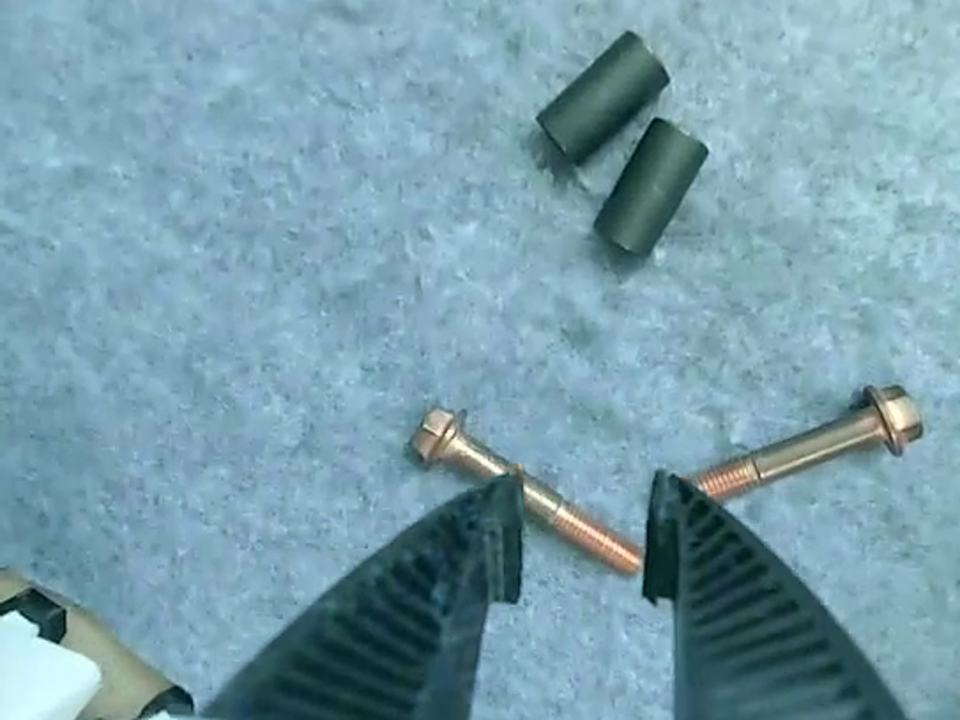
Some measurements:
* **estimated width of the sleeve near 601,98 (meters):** 0.017
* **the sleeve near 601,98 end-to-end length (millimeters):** 34
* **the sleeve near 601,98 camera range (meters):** 0.209
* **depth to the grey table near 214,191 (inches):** 9.2
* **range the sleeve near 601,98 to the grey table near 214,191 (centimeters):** 11.6
